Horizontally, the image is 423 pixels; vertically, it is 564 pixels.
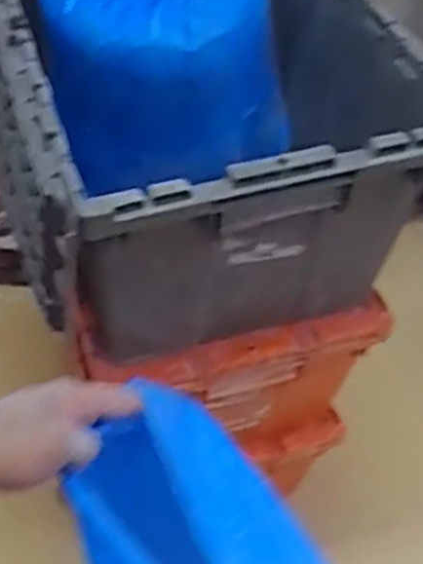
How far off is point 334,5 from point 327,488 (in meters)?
1.331

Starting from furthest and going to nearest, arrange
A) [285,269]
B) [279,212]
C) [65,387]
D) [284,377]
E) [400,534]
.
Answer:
[400,534]
[284,377]
[285,269]
[279,212]
[65,387]

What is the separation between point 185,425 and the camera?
1.435 ft

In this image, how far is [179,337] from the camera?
890 mm

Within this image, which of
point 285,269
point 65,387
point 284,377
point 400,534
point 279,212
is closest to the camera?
point 65,387

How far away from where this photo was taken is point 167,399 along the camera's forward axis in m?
0.443

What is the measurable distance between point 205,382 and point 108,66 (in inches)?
16.21

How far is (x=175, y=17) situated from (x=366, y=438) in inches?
53.56

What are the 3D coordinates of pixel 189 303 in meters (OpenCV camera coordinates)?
(-0.026, 0.026, 0.840)

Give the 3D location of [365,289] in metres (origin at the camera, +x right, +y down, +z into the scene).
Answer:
(0.199, 0.011, 0.944)

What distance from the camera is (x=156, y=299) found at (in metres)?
0.825

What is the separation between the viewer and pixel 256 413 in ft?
3.598

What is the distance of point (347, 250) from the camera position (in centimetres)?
85.3

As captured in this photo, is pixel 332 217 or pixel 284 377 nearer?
pixel 332 217

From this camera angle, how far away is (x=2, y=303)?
1890mm

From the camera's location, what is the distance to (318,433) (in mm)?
1215

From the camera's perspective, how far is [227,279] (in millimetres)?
822

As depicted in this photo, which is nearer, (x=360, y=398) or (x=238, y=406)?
(x=238, y=406)

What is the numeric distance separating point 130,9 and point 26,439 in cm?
69.1

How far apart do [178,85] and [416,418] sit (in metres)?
1.260

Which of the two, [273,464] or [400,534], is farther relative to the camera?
[400,534]

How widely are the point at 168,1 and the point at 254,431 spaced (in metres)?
0.671

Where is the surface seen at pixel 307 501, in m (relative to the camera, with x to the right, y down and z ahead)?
(0.261, 0.597, 1.920)
